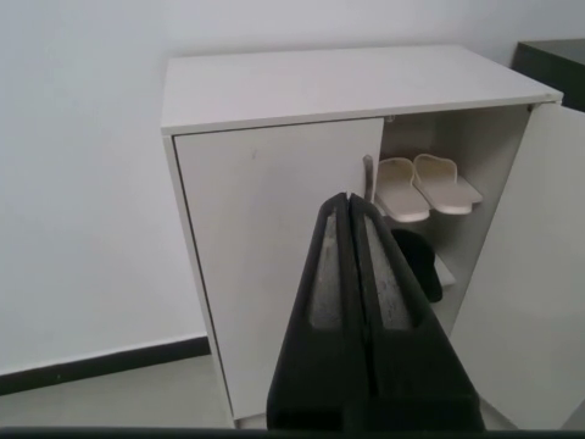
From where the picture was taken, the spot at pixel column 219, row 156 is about 41.3 centimeters away.
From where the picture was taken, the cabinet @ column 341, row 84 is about 48.0 centimeters away.
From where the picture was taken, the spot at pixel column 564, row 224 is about 52.4 centimeters away.
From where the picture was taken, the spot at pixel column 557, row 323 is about 59.0 centimeters away.
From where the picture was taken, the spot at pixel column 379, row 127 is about 43.9 centimeters away.
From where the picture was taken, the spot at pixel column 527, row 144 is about 51.6 centimeters away.
